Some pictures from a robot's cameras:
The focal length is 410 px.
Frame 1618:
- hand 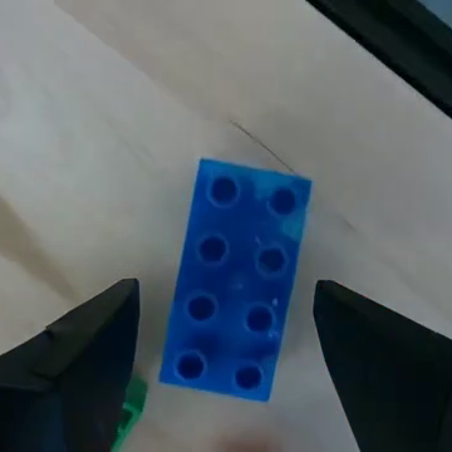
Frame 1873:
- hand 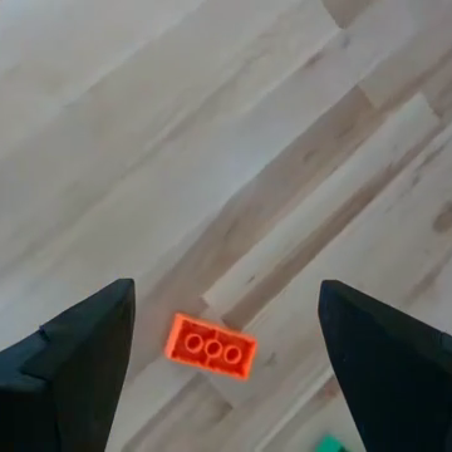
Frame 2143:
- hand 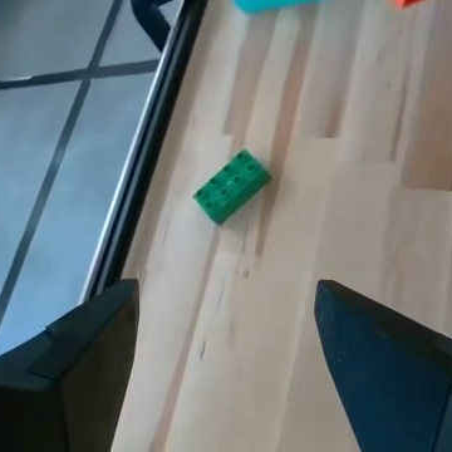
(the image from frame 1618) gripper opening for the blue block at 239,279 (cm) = 3.2
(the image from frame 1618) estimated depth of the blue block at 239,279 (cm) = 11.3
